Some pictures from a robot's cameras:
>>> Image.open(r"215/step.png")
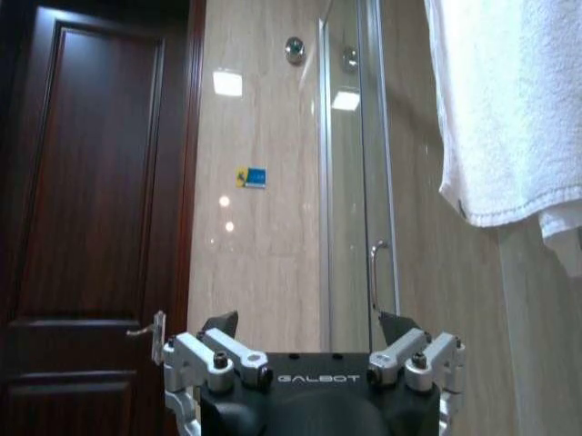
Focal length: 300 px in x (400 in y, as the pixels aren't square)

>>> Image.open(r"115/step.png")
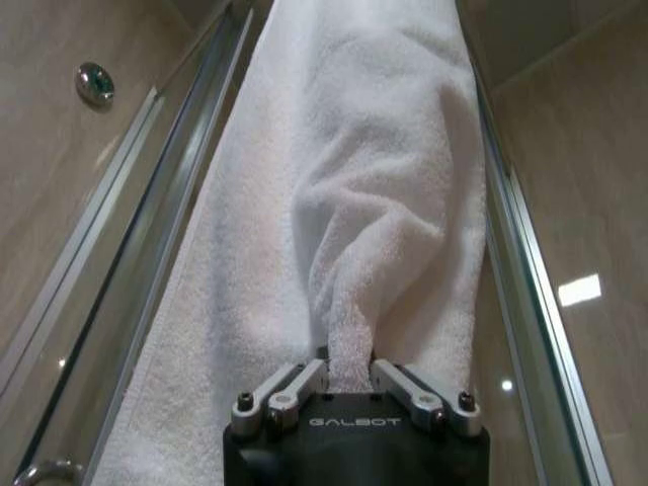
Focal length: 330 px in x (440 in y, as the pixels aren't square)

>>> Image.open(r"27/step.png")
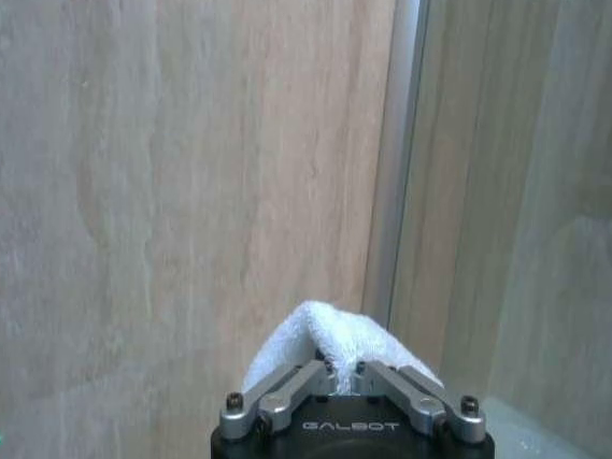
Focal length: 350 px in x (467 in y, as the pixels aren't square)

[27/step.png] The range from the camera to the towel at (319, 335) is 0.173 metres.
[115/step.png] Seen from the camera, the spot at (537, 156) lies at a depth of 1.122 metres.
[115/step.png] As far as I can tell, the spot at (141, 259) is 0.470 metres from the camera.
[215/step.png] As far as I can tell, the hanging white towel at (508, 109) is 0.510 metres from the camera.
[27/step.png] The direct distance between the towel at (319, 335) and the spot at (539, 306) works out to 0.371 metres.
